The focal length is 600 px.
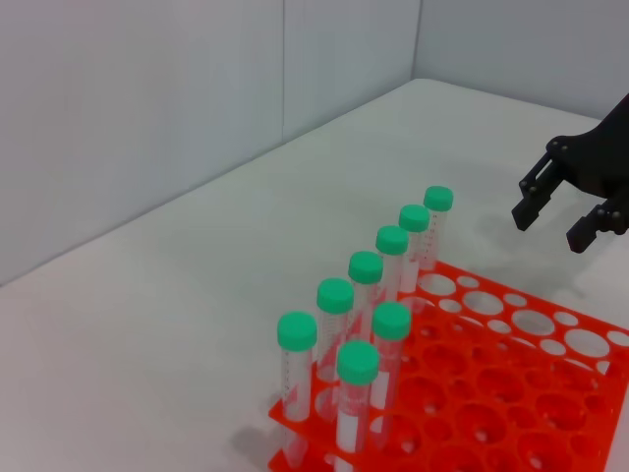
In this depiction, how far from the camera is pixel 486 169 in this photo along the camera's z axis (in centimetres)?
76.3

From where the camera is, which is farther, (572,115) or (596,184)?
(572,115)

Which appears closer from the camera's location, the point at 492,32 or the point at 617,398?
the point at 617,398

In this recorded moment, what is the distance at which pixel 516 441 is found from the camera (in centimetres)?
34.3

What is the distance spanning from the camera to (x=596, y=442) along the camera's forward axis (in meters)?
0.341

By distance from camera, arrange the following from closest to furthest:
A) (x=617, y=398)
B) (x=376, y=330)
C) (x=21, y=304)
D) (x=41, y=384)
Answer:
1. (x=376, y=330)
2. (x=617, y=398)
3. (x=41, y=384)
4. (x=21, y=304)

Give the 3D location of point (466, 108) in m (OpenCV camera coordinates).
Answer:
(0.249, -0.205, 0.947)

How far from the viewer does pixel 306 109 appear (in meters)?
0.822

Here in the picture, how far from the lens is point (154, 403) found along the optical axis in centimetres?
42.0

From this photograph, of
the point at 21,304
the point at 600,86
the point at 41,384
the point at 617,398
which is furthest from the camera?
the point at 600,86

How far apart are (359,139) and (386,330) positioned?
540 mm

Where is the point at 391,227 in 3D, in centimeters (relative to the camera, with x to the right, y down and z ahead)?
(5.6, -0.7, 40.0)

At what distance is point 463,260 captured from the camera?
0.589 m

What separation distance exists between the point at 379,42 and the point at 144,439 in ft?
2.392

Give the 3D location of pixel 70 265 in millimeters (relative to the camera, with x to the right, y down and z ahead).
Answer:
(-216, 25, 549)

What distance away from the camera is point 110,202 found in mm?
589

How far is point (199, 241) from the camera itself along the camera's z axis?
1.944 ft

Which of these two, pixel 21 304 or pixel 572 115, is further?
pixel 572 115

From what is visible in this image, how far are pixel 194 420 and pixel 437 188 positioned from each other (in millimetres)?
244

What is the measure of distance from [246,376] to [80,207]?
0.242 m

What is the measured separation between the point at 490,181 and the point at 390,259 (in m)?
0.390

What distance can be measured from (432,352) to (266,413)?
122mm

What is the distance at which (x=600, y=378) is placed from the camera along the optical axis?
0.394 meters
